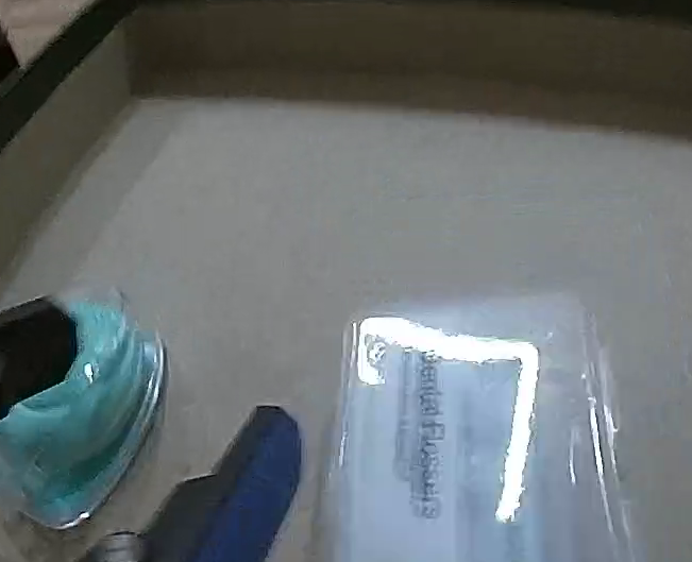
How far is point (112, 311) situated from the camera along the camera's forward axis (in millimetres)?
186

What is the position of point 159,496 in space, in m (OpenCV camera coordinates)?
(-0.053, 0.059, 0.170)

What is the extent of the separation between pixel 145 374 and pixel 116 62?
16.4 centimetres

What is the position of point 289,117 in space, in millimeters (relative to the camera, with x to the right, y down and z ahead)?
(-24, -65, 261)

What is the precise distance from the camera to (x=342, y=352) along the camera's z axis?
187mm

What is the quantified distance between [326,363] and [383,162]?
84 mm

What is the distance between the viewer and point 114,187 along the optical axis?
258 mm

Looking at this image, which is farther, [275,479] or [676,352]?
[676,352]

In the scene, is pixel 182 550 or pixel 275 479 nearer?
pixel 182 550

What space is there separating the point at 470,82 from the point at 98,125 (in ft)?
0.543

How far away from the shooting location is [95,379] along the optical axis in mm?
170

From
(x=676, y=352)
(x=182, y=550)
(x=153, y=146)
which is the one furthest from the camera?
(x=153, y=146)

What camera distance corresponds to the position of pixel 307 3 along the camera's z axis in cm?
24.6

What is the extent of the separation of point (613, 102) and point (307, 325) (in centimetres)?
13.5

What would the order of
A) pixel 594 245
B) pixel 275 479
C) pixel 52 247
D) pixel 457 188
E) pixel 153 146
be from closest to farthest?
pixel 275 479
pixel 594 245
pixel 457 188
pixel 52 247
pixel 153 146

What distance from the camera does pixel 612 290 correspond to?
7.08 inches

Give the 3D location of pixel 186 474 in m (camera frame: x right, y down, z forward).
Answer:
(-0.046, 0.053, 0.173)

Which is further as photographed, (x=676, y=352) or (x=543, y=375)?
(x=676, y=352)

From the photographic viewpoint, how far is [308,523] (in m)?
0.158

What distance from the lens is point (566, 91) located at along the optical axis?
225 millimetres

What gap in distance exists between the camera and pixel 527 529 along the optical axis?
0.115 m

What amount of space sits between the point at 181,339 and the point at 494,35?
152 millimetres

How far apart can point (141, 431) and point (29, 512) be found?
4.5cm
